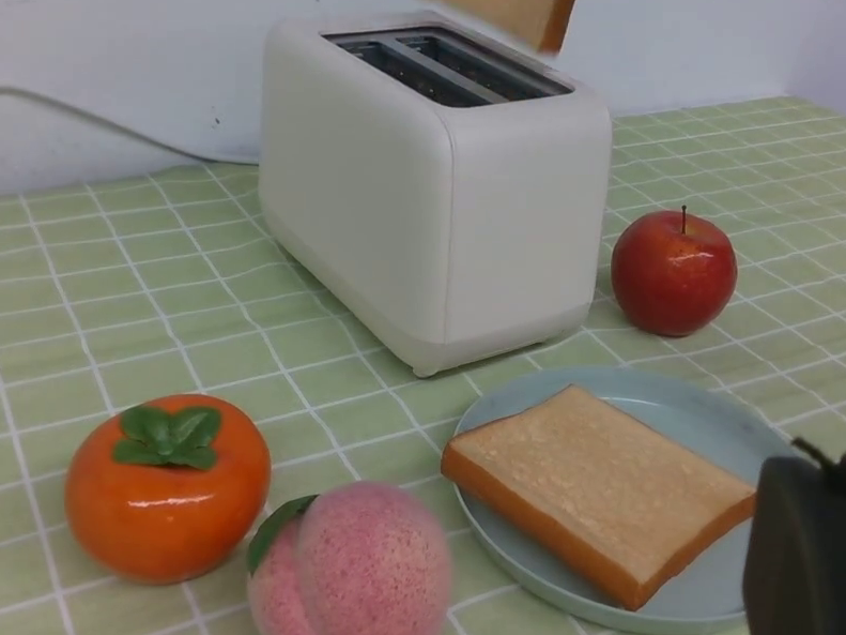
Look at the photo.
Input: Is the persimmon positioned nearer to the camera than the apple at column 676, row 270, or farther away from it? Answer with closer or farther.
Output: closer
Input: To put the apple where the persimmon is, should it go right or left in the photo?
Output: left
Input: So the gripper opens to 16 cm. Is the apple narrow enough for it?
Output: yes
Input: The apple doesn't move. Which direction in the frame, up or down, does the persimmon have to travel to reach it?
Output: up
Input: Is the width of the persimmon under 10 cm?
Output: yes
